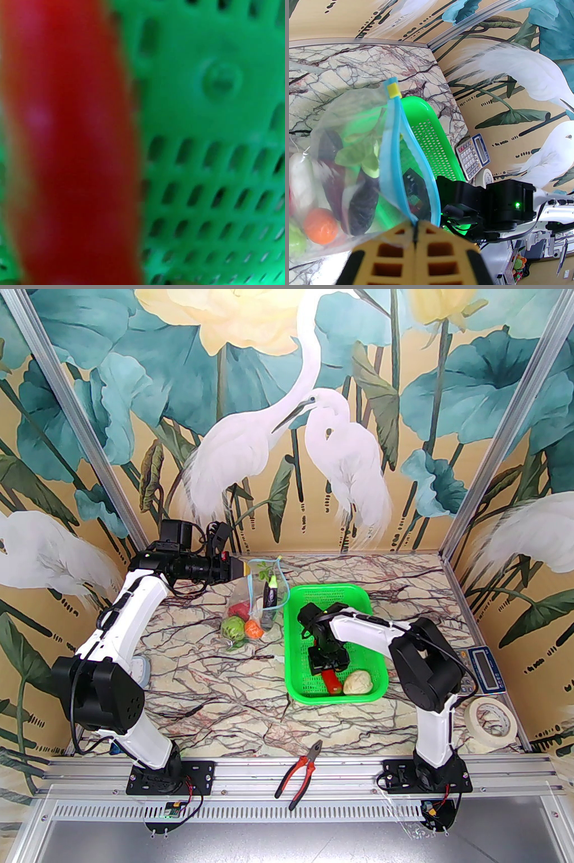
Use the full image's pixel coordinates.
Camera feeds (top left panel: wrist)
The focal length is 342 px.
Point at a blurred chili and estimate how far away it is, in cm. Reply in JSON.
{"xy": [63, 125], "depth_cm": 6.0}
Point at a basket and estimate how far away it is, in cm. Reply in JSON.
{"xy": [260, 95], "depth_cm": 6.7}
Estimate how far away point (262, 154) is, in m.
0.074
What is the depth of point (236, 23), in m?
0.061
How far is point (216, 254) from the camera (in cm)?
8.8
